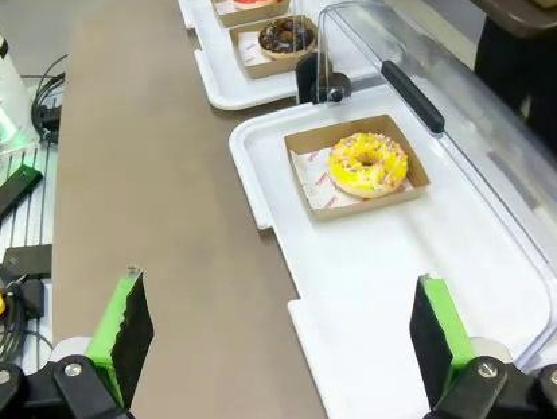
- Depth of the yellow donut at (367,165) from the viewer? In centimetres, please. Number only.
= 56.9
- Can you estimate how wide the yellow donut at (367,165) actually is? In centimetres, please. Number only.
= 9.2
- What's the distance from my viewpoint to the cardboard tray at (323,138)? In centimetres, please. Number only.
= 62.0
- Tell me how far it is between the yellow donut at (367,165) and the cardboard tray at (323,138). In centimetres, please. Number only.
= 7.7
